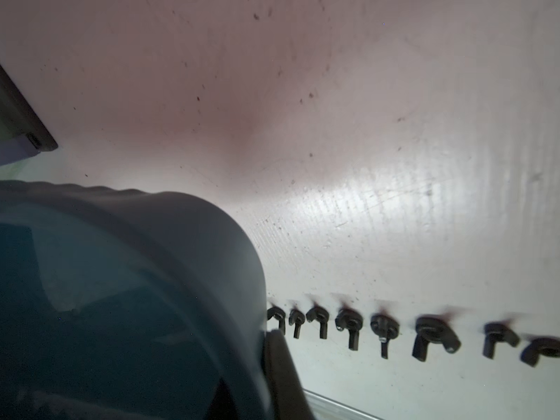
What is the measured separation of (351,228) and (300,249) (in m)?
0.049

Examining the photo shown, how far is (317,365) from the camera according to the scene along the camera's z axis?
0.316m

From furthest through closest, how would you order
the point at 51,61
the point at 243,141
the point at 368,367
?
1. the point at 368,367
2. the point at 51,61
3. the point at 243,141

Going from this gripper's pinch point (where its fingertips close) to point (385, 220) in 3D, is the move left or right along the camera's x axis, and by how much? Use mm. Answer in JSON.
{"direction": "right", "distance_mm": 68}

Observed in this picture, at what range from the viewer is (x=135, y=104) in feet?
0.537

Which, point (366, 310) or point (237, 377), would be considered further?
point (366, 310)

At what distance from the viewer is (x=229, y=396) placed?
62 millimetres

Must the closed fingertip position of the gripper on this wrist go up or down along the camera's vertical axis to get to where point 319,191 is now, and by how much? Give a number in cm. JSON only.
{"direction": "up", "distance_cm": 6.1}

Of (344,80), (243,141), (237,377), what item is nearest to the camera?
(237,377)

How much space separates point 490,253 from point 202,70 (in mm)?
179

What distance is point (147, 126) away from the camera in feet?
0.565

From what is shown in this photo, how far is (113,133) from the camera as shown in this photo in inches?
7.67

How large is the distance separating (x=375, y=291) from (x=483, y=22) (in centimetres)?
15.2

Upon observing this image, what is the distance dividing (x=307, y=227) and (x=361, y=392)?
0.262m

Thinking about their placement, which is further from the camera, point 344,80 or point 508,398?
point 508,398

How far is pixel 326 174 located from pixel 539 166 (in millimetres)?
85

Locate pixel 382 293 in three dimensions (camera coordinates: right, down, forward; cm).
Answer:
(7.6, 5.8, 18.2)

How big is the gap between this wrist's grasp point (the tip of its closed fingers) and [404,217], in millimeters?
99

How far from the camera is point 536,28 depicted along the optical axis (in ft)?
0.264

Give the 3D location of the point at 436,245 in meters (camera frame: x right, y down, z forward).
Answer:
(0.088, 0.019, 0.140)

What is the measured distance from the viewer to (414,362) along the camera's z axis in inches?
8.61

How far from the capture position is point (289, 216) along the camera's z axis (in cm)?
17.2

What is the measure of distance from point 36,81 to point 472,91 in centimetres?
31.8

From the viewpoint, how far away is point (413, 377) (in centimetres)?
23.5

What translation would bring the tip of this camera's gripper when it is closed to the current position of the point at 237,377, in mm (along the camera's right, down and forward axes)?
(-4, -11, -37)

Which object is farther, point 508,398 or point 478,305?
point 508,398

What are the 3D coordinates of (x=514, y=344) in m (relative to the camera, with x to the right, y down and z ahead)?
(0.144, 0.078, 0.157)
